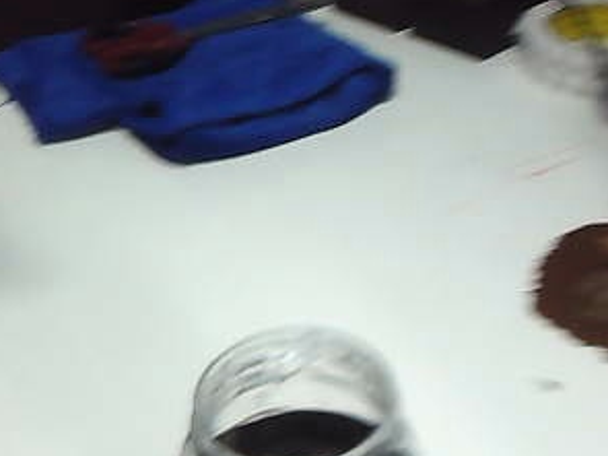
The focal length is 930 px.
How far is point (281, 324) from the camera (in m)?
0.425
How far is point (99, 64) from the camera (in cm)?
60.8
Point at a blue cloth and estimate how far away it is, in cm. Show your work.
Location: (250, 89)
Edge pixels: (19, 104), (390, 80)
Span in the image = sqrt((390 - 19)^2 + (104 - 80)^2) = 372 px
Physical span: about 23.4 cm
Distance = focal length * physical span / span in the image = 930 * 23.4 / 372 = 58.5 cm
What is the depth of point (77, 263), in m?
0.466
